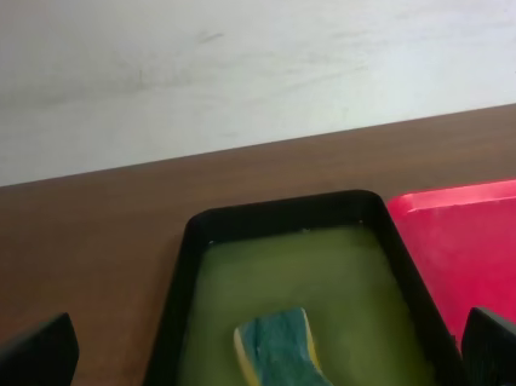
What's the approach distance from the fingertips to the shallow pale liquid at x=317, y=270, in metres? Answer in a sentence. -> To be level with the shallow pale liquid at x=317, y=270, the gripper must still advance 0.216 m.
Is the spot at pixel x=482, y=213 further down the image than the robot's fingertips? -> No.
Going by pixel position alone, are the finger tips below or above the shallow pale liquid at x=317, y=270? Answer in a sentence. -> The finger tips appear below the shallow pale liquid at x=317, y=270 in the photo.
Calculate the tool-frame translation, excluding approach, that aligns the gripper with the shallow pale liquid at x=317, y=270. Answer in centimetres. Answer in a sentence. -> It's 4.0 cm right and 14.7 cm down in the gripper's frame.
